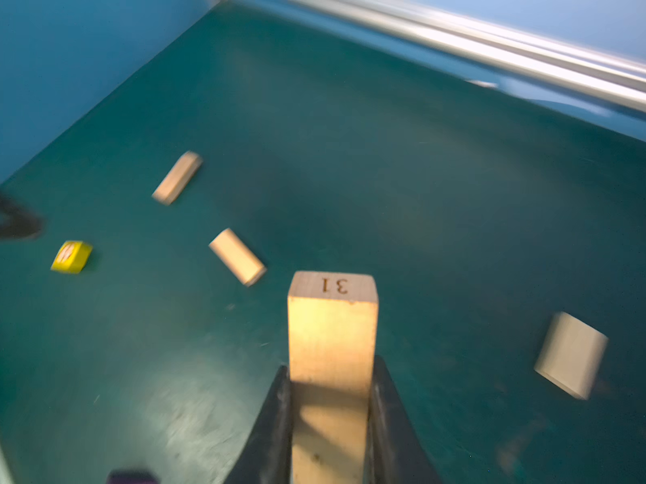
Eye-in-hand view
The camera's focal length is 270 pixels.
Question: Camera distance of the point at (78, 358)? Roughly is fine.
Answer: Approximately 33 cm.

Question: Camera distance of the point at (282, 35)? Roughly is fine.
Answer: Approximately 52 cm.

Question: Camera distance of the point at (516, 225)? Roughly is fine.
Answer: Approximately 32 cm.

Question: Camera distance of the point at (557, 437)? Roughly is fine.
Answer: Approximately 25 cm.

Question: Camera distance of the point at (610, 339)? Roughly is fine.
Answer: Approximately 27 cm.

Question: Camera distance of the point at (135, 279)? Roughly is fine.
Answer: Approximately 36 cm.

